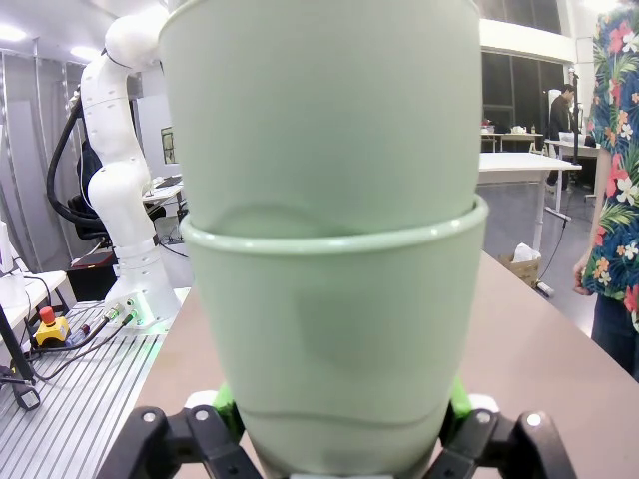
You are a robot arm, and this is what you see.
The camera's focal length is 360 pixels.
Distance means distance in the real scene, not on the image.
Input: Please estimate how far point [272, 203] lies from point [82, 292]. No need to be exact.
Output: 2605 mm
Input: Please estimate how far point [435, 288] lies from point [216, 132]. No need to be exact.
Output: 50 mm
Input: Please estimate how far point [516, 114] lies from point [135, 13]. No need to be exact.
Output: 6613 mm
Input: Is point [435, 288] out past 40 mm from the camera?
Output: yes
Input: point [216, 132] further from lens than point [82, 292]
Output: no
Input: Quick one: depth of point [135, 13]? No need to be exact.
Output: 2702 mm
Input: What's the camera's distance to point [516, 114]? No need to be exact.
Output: 5933 mm
